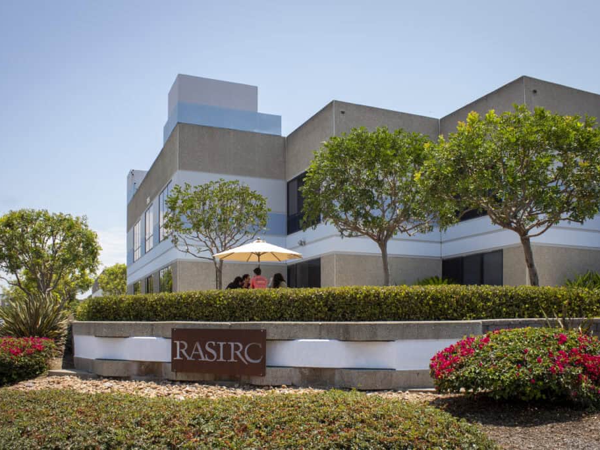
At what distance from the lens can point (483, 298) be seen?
10799 millimetres

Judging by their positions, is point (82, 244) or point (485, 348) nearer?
point (485, 348)

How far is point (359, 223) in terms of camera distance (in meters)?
17.3

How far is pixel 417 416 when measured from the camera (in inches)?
253

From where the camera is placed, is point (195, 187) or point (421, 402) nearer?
point (421, 402)

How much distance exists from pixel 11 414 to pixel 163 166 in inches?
806

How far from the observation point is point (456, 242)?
21978 millimetres

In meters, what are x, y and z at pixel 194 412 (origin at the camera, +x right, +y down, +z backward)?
(-1.16, 2.06, -6.70)

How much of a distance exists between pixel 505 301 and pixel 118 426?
723 cm

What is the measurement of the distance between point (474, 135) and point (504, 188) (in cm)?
152

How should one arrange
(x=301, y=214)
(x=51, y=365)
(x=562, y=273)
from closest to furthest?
1. (x=51, y=365)
2. (x=562, y=273)
3. (x=301, y=214)

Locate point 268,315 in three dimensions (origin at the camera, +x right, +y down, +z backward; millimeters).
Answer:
(-569, 1635, -10994)

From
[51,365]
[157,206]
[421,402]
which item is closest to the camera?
[421,402]

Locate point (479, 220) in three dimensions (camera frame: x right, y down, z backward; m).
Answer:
(6.10, -0.16, -20.81)

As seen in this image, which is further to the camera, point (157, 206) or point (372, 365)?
point (157, 206)

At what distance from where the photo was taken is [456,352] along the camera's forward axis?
8677mm

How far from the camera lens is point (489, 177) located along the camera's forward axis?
13.8 meters

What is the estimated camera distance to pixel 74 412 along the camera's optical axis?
6.89 meters

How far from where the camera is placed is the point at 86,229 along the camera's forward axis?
37713 mm

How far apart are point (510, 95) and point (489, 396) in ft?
44.0

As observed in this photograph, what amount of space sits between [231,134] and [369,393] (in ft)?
54.5

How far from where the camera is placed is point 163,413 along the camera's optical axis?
6670mm

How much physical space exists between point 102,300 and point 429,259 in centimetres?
1312
